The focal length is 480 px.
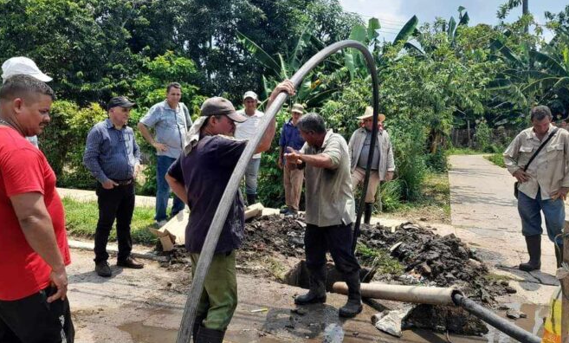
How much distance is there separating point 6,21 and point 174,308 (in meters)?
15.9

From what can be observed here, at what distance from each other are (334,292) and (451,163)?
59.8 feet

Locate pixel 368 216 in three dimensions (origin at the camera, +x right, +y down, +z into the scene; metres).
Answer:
(1.32, 0.72, 7.64)

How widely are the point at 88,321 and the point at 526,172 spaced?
5.32 metres

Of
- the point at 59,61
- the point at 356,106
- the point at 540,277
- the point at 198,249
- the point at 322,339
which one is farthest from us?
the point at 59,61

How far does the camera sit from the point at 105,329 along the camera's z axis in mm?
4084

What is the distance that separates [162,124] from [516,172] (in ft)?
15.5

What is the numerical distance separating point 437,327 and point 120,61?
1720 centimetres

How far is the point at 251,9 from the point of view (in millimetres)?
19858

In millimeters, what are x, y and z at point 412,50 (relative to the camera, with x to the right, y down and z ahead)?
(4947, -4672, 18796)

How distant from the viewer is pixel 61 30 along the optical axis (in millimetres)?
17207

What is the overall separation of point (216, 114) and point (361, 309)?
253 centimetres

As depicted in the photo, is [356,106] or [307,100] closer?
[356,106]

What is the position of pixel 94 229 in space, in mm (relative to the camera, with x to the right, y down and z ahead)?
(-2685, 815, 6689)

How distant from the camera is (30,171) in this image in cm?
226

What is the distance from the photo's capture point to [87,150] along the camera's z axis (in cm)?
503

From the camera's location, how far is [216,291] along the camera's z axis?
326 centimetres

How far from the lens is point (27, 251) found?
93.6 inches

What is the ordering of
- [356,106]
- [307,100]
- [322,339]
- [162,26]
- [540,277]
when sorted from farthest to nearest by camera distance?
[162,26] > [307,100] > [356,106] > [540,277] > [322,339]

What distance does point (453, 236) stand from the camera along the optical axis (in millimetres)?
6515

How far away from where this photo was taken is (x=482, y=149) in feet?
101

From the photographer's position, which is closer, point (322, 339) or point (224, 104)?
point (224, 104)
